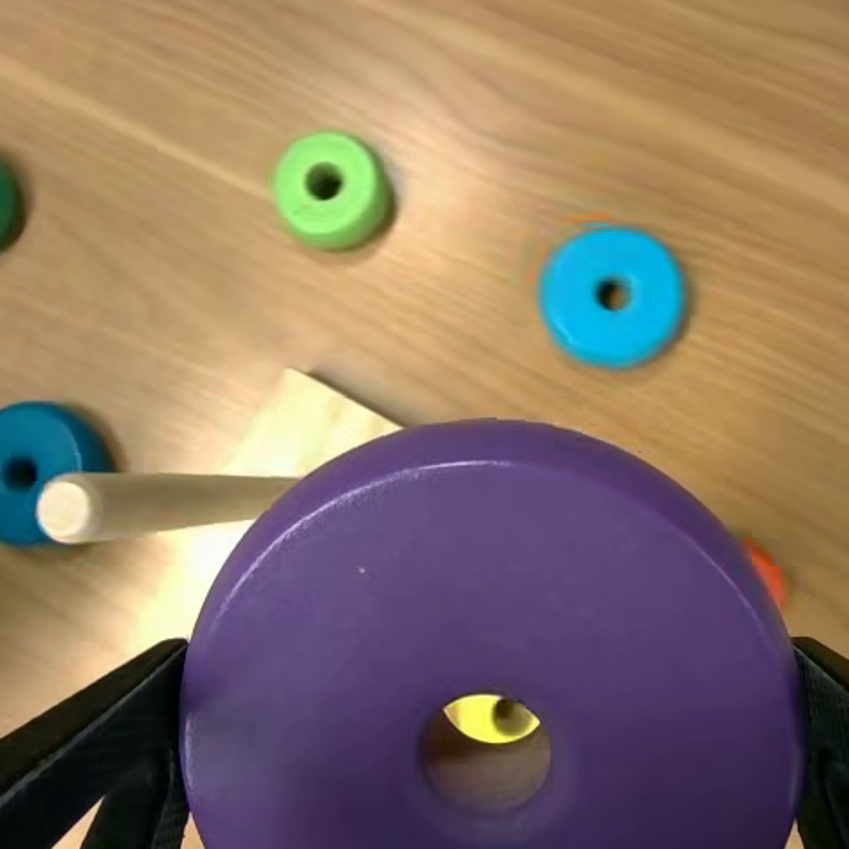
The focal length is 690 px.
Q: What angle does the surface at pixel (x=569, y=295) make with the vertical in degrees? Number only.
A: 88
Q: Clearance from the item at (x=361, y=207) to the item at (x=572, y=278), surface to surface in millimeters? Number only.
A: 76
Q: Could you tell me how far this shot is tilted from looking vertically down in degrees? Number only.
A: 10
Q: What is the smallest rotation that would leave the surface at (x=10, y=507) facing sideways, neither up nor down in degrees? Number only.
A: 88
